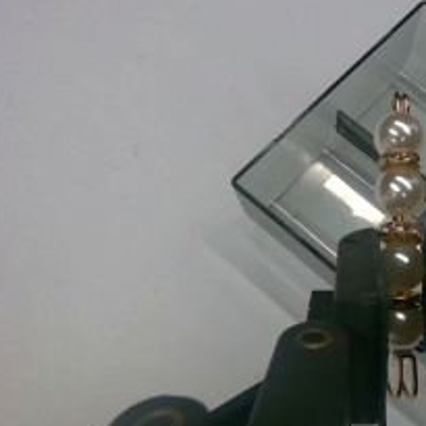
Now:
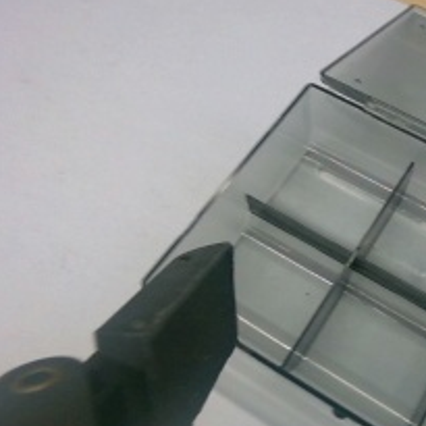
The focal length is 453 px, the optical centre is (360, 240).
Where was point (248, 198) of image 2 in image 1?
[339, 115]
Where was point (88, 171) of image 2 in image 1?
[168, 59]
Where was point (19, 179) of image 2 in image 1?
[96, 56]
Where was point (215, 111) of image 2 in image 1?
[305, 17]
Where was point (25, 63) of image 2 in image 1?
out of view
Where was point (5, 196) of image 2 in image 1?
[80, 71]
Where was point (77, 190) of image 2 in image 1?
[155, 77]
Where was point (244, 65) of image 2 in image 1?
out of view
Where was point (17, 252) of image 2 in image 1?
[90, 132]
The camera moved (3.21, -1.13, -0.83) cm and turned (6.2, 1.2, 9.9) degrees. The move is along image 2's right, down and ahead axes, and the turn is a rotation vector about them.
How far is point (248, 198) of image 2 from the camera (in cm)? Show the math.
Match in image 1: (339, 115)
Lens distortion: small
With the camera's turn undone = (339, 115) rotated by (-6.2, -1.2, -9.9) degrees = (314, 172)
Disparity in x = 314 − 248 = 66 px
Pixels from centre = 314 − 360 = -46 px
Depth = (focal length × move right − pixels from centre × move ahead) / disparity = (453 × 3.21 − (-46) × (-0.83)) / 66 = (1454.13 − 38.18) / 66 = 1415.95 / 66 = 21.5 cm
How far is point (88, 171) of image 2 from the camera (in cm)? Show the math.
Match in image 1: (168, 59)
Lens distortion: small
With the camera's turn undone = (168, 59) rotated by (-6.2, -1.2, -9.9) degrees = (140, 147)
Disparity in x = 140 − 88 = 52 px
Pixels from centre = 140 − 360 = -220 px
Depth = (focal length × move right − pixels from centre × move ahead) / disparity = (453 × 3.21 − (-220) × (-0.83)) / 52 = (1454.13 − 182.6) / 52 = 1271.53 / 52 = 24.5 cm
